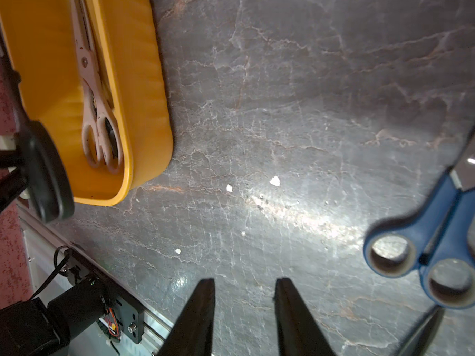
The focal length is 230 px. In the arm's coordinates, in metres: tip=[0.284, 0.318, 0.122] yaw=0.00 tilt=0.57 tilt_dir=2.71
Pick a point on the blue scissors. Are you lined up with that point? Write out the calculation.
Blue scissors: at (453, 201)
Going straight down, the gripper lands at: (311, 200)
Error right in the image ≈ 0.084 m
Error up in the image ≈ 0.018 m
Image right, in the arm's axes = (cos(yaw), sin(yaw)) = (cos(0.00), sin(0.00)) = (1.000, 0.000)
Image up, in the arm's axes = (-sin(yaw), cos(yaw)) = (0.000, 1.000)
Move = error right · image right + error up · image up = 0.084 · (1.000, 0.000) + 0.018 · (0.000, 1.000) = (0.084, 0.018) m
Goal = tip + move = (0.284, 0.318) + (0.084, 0.018) = (0.368, 0.336) m
Length of the move = √(0.084² + 0.018²) = 0.086 m
Lined up (within 0.02 m)? 0.086 ≥ 0.02, so no
